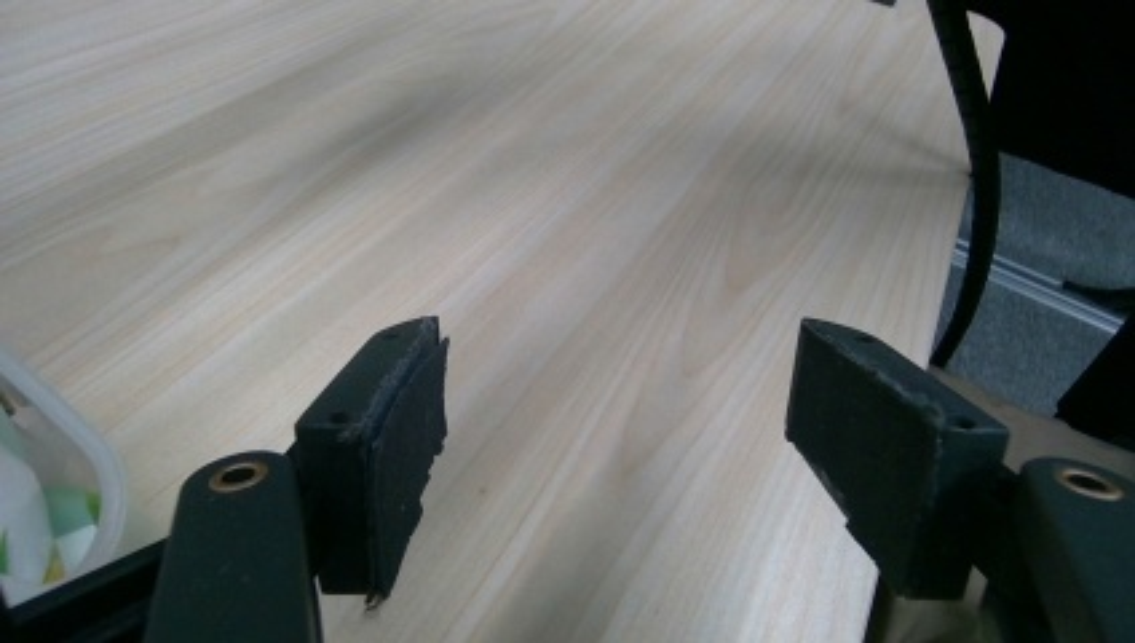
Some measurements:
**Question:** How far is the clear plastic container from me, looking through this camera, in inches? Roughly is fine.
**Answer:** 4 in.

